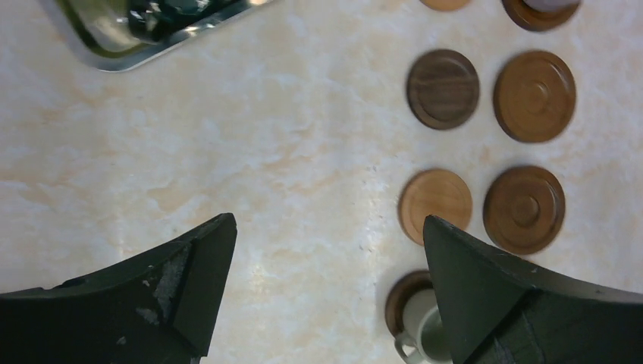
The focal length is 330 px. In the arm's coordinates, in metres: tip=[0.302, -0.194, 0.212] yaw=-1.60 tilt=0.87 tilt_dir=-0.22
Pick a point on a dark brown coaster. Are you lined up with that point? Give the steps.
Dark brown coaster: pixel (443, 85)
Spot straight below the gripper: (285, 196)
Offset right in the image ≈ 0.173 m
Offset up in the image ≈ 0.123 m
Image right, in the arm's axes = (cos(yaw), sin(yaw)) = (cos(-1.60), sin(-1.60)) = (-0.029, -1.000)
Image up, in the arm's axes = (-sin(yaw), cos(yaw)) = (1.000, -0.029)
Move = offset right * image right + offset up * image up = 0.173 * (-0.029, -1.000) + 0.123 * (1.000, -0.029) = (0.118, -0.177) m
Target = tip + move = (0.302, -0.194) + (0.118, -0.177) = (0.420, -0.371) m
Length of the move = sqrt(0.118^2 + (-0.177)^2) = 0.213 m
Lined up (within 0.02 m)? 0.213 >= 0.02, so no
